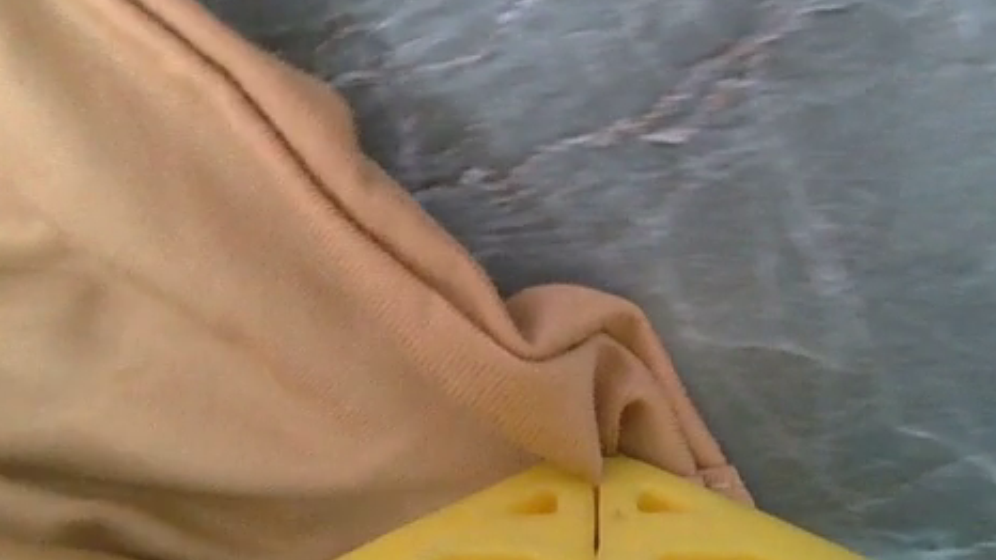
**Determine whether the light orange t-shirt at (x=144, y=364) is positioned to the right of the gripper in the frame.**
no

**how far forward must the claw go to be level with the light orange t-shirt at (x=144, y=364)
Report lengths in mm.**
8 millimetres

